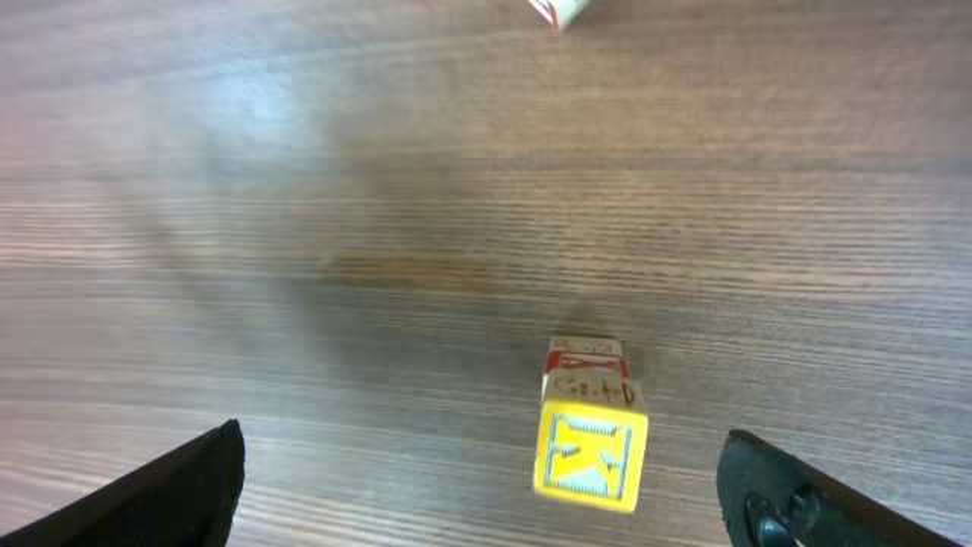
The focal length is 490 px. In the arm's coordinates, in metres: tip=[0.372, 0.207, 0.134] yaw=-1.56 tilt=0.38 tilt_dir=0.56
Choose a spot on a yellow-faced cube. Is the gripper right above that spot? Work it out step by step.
Yellow-faced cube: at (593, 438)
Where the gripper would land: (542, 316)
Offset right in the picture ≈ 0.023 m
Offset up in the picture ≈ -0.016 m
Picture right, in the arm's axes = (cos(yaw), sin(yaw)) = (cos(-1.56), sin(-1.56)) = (0.011, -1.000)
Picture up, in the arm's axes = (-sin(yaw), cos(yaw)) = (1.000, 0.011)
Move = offset right × picture right + offset up × picture up = 0.023 × (0.011, -1.000) + (-0.016) × (1.000, 0.011) = (-0.016, -0.023) m
New position = tip + move = (0.372, 0.207) + (-0.016, -0.023) = (0.356, 0.184) m
Length of the move = √((-0.016)² + (-0.023)²) = 0.028 m
Lined up (within 0.02 m)? 0.028 ≥ 0.02, so no
